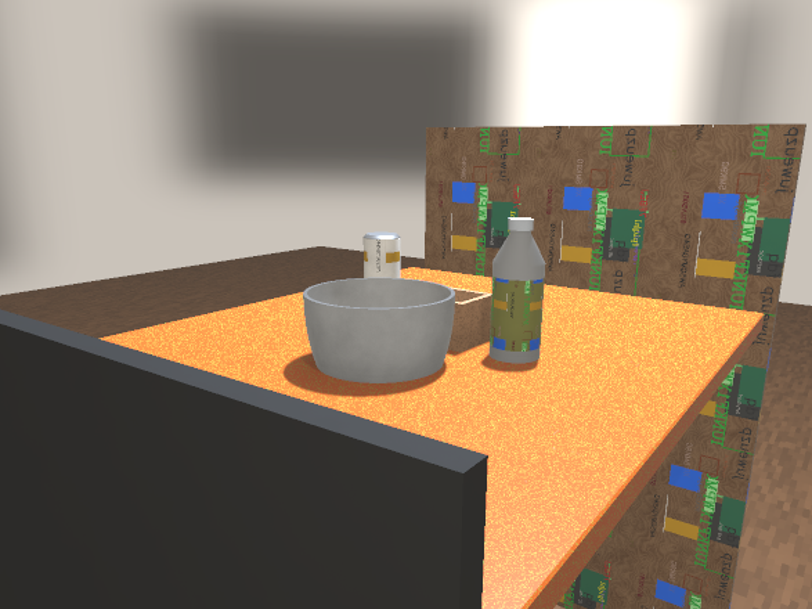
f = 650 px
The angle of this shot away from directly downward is 77°.
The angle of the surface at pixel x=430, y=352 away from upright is 11°.
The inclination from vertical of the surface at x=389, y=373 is 15°.
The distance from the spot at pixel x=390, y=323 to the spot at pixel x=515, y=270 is 0.17 meters.
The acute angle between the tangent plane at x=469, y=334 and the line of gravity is 0°.
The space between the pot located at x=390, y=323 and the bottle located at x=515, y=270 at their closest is 0.05 meters.
